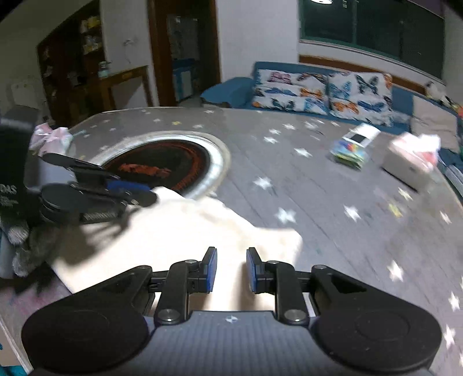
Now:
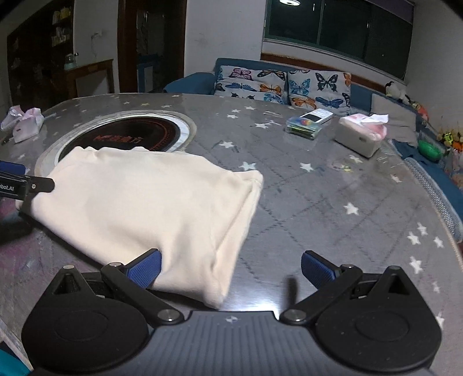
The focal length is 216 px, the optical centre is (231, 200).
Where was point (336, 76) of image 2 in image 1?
[376, 78]
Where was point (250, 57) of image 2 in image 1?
[288, 59]
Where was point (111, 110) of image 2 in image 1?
[140, 129]
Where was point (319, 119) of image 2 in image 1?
[364, 138]
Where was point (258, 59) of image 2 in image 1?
[296, 62]
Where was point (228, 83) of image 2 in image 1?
[268, 88]
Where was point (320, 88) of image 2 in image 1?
[361, 91]
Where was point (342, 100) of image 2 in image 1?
[384, 104]
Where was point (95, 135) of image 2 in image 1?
[121, 163]
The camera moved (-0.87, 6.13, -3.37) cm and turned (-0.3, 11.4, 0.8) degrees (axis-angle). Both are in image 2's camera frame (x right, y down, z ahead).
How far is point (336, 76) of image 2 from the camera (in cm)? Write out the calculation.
Match in image 1: (376, 78)
Lens distortion: too large to triangulate
Estimated depth ≈ 155.8 cm
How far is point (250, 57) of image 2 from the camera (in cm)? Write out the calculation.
Match in image 1: (288, 59)
Lens distortion: too large to triangulate
Estimated depth ≈ 178.8 cm
